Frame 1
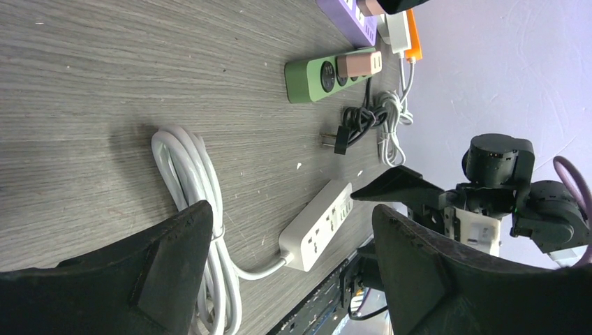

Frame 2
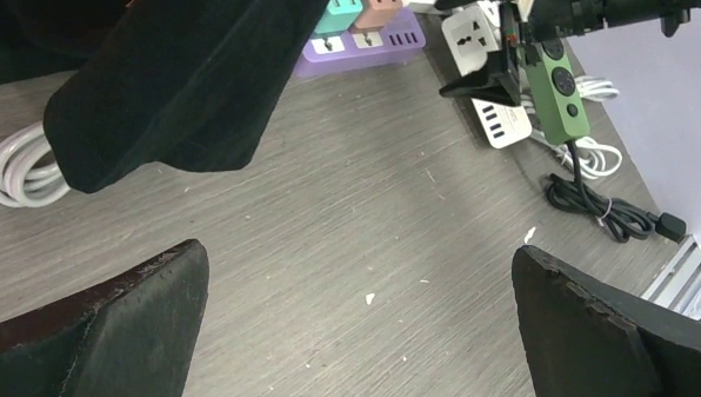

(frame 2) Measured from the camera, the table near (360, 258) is 0.467 metres away.
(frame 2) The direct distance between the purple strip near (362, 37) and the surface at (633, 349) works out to 0.465 metres.
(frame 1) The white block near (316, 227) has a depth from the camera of 0.368 metres.
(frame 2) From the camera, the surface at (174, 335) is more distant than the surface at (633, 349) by 0.044 metres.
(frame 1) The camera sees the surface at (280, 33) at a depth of 0.323 metres.
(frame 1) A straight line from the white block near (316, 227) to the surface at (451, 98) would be 0.578 metres long.
